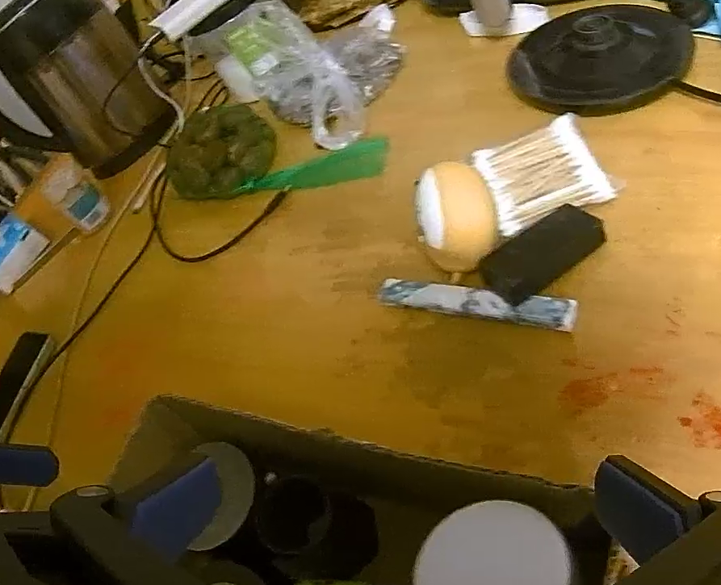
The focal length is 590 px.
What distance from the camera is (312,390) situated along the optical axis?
353mm

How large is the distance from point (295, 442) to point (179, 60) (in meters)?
0.776

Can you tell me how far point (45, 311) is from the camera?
1.954 feet

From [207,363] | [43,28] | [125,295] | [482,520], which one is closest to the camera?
[482,520]

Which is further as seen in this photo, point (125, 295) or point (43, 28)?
point (43, 28)

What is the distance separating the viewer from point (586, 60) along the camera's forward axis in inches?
15.67

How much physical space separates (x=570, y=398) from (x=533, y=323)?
4.7 centimetres

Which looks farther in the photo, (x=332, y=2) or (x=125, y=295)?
(x=332, y=2)

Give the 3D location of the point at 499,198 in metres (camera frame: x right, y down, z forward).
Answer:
(0.082, -0.056, 0.351)

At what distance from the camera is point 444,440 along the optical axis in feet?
0.958

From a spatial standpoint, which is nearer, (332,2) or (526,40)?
(526,40)

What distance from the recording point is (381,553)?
0.262m

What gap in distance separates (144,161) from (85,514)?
2.281 feet

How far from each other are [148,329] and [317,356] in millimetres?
180

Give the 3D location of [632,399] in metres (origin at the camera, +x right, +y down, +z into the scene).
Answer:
(0.125, 0.049, 0.258)

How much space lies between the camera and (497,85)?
0.464 m

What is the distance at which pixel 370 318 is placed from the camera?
1.204 ft

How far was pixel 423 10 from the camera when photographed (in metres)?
0.625

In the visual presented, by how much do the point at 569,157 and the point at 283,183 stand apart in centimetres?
24.7

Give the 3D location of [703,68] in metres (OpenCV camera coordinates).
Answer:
(0.245, -0.166, 0.368)

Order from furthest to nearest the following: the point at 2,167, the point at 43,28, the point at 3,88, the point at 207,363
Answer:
1. the point at 2,167
2. the point at 3,88
3. the point at 43,28
4. the point at 207,363

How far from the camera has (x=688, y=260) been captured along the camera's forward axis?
28.6cm

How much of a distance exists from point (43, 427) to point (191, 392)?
17.8 cm
